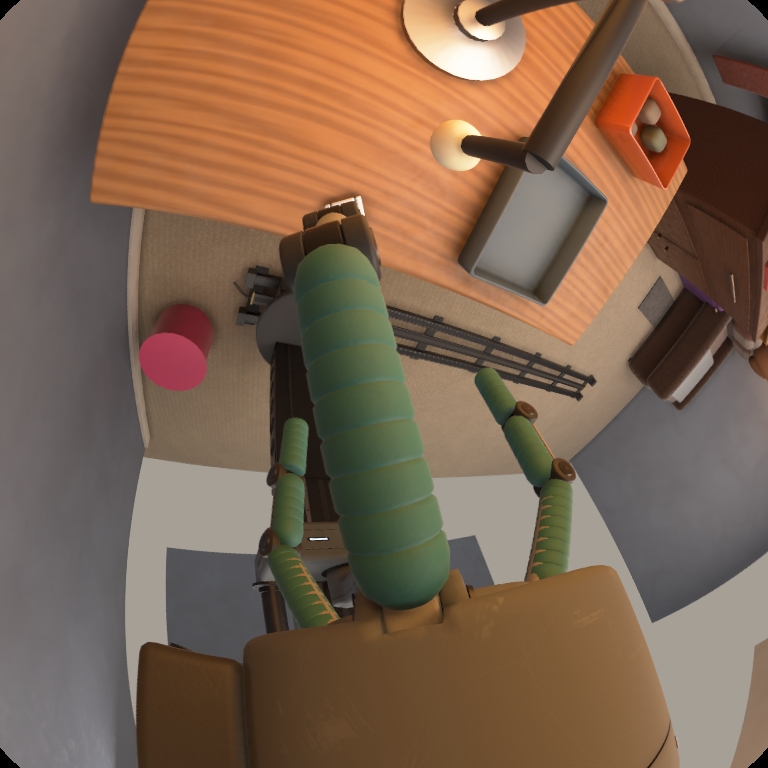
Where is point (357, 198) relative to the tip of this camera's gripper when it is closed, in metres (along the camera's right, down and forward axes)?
(-0.033, -0.243, 0.219)

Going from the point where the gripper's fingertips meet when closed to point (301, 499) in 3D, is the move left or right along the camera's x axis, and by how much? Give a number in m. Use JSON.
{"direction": "left", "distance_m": 0.039}

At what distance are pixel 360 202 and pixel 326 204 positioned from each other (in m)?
0.048

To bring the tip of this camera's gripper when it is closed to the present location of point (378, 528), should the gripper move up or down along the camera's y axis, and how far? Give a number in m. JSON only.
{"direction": "down", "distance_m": 0.035}

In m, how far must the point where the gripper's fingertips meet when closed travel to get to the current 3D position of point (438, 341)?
1.618

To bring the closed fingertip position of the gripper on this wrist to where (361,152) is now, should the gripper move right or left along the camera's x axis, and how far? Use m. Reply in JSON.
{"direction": "left", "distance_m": 0.027}

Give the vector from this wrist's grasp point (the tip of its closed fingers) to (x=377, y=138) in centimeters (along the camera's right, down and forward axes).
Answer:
(-0.5, -32.1, 17.3)

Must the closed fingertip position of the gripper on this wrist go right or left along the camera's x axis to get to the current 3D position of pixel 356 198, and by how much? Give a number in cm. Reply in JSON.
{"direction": "left", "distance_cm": 3.4}

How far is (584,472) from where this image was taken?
145.50 inches

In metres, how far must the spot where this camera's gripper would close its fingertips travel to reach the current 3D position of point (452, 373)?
1.883

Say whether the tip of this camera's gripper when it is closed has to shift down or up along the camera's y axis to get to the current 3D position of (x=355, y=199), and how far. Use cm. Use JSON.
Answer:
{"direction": "up", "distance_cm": 24.3}

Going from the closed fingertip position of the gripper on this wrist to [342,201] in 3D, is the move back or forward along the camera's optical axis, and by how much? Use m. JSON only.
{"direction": "forward", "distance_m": 0.217}

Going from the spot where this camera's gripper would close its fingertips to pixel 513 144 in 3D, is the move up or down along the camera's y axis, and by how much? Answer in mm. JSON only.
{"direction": "up", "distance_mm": 139}

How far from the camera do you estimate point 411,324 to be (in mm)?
1654

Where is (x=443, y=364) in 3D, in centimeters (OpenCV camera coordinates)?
(35.3, -11.6, 186.8)

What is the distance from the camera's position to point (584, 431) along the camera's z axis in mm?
3387

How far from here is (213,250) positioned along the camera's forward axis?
1.112m

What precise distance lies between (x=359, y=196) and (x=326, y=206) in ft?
0.158

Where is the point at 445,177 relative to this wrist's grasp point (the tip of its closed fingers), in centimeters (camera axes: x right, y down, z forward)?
(9.8, -29.7, 23.3)
